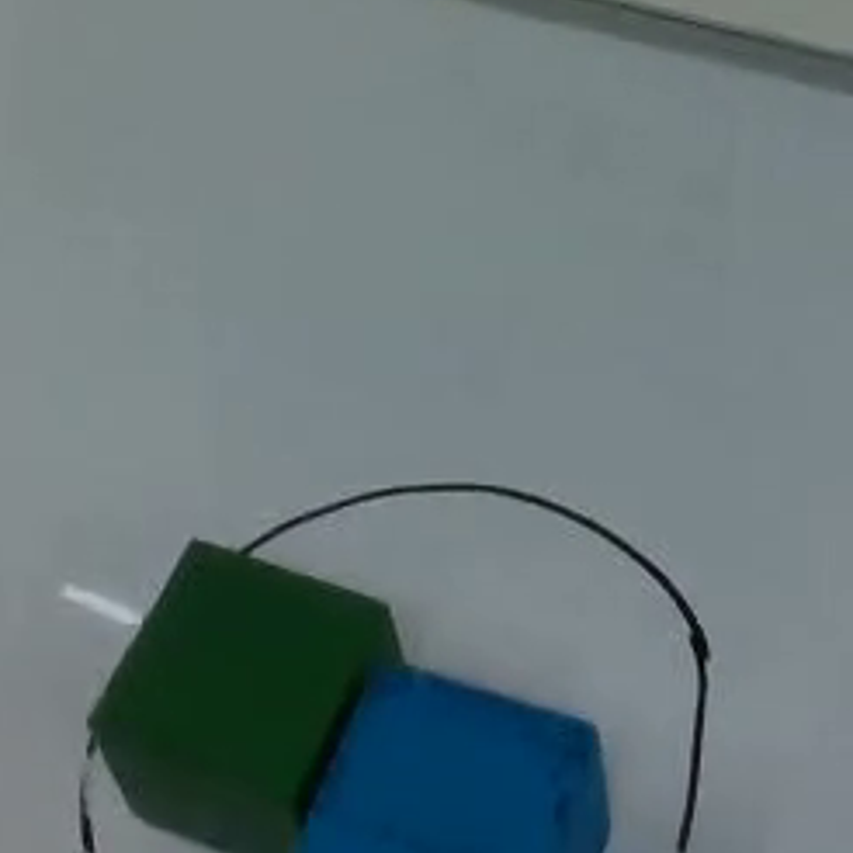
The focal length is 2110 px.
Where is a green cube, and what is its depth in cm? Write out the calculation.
Location: (237, 705)
Edge pixels: (167, 830), (304, 577)
Size in pixels = sqrt((304 - 167)^2 + (830 - 577)^2) = 288 px
Physical size: about 6.4 cm
Depth = focal length * physical size / size in pixels = 2110 * 6.4 / 288 = 46.9 cm
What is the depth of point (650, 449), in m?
0.539
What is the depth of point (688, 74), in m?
0.628
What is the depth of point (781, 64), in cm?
62.6
